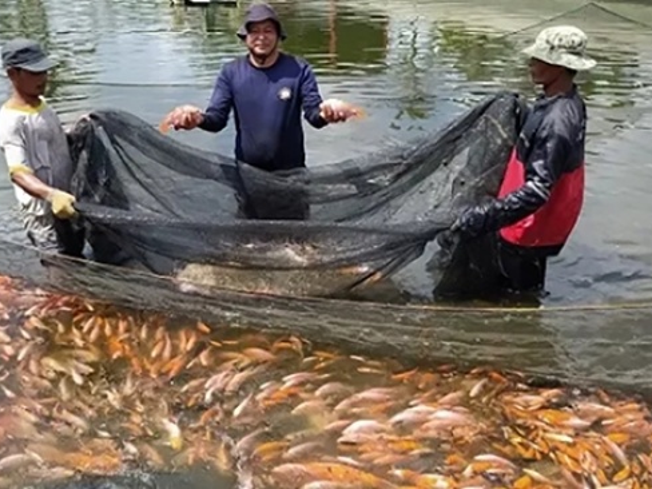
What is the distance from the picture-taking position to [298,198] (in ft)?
19.5

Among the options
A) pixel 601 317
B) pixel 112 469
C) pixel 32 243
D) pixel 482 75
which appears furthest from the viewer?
pixel 482 75

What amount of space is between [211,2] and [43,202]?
17.2 m

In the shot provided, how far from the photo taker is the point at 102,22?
20.0m

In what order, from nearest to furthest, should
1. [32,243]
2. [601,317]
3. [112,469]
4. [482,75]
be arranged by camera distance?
[112,469]
[601,317]
[32,243]
[482,75]

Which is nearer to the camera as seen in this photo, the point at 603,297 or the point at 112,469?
the point at 112,469

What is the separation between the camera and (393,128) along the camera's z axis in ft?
35.7

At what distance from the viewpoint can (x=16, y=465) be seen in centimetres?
423

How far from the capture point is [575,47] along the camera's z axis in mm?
5013

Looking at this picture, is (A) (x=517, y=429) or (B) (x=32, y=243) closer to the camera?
(A) (x=517, y=429)

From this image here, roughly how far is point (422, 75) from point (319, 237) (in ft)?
29.4

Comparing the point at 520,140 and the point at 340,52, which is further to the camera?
the point at 340,52

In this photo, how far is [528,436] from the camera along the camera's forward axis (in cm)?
454

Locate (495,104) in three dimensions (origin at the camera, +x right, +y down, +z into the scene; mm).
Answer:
(1149, -950, 5744)

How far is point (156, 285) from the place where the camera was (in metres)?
5.52

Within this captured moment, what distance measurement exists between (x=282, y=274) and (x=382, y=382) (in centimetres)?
109

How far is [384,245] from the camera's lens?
541cm

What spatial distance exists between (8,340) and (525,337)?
3.31 metres

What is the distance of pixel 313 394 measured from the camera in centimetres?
494

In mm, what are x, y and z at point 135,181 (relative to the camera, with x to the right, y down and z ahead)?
(-1394, -465, 6087)

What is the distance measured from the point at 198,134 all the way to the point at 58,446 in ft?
21.5

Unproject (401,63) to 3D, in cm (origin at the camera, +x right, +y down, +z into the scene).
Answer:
(134, -321, 1492)

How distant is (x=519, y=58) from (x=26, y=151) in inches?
450
